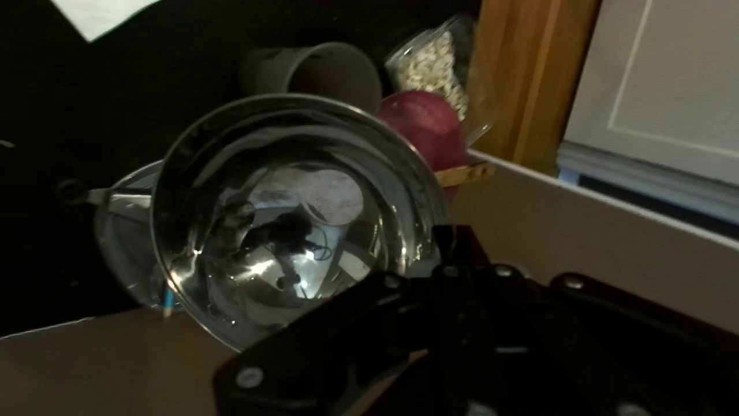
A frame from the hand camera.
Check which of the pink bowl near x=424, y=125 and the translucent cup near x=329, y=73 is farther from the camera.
the pink bowl
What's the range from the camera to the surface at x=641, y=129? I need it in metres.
1.757 metres
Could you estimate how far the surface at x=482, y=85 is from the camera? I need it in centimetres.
62.5 centimetres
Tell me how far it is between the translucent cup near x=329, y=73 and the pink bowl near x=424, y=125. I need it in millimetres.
125 millimetres
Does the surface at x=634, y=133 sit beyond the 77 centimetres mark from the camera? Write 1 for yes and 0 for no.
1
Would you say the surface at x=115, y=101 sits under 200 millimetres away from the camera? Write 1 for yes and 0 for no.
0
